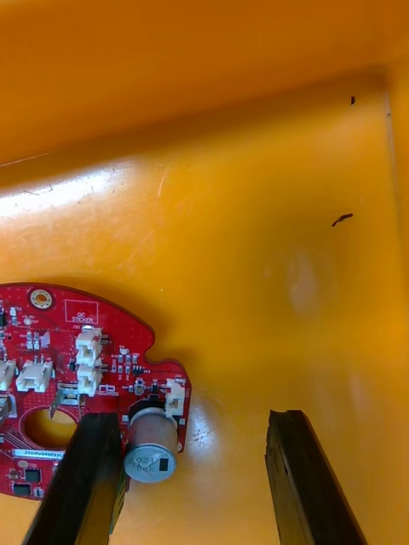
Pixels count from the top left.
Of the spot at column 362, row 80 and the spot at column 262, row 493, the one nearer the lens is the spot at column 362, row 80.
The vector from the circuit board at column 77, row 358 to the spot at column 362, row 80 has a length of 12 centimetres.
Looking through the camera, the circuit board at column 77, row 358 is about 10 centimetres away.
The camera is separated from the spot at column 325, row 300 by 12 centimetres.
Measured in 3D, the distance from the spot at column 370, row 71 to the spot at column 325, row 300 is 7 centimetres.
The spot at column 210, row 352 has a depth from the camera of 12 centimetres.
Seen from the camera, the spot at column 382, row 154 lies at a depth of 11 centimetres.
